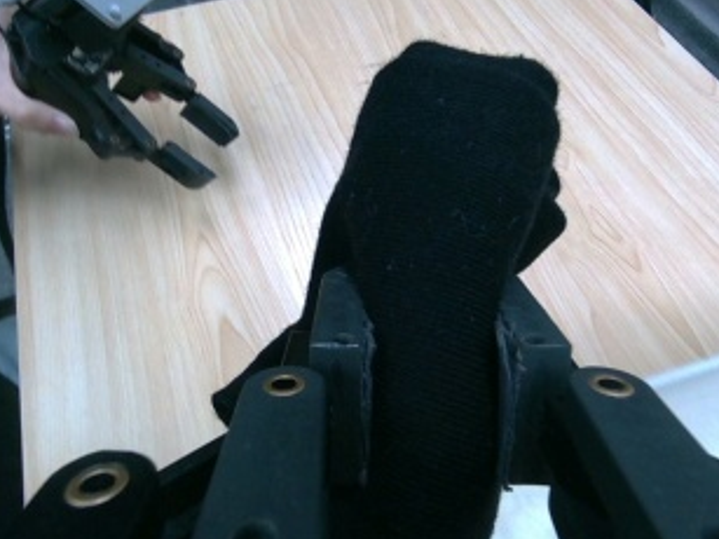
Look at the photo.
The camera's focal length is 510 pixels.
further back: pixel (x=471, y=340) or pixel (x=80, y=275) = pixel (x=80, y=275)
estimated depth of pixel (x=570, y=26) (mm) = 487
camera range to pixel (x=99, y=390) (mm) = 316
pixel (x=495, y=432) camera depth (mm) = 81
pixel (x=680, y=181) z-depth (mm) = 390
pixel (x=495, y=432) ↔ pixel (x=471, y=340) distance (mm) = 15
pixel (x=635, y=94) range from camera (mm) = 440
est. distance pixel (x=99, y=390) to pixel (x=635, y=94) (mm) = 479
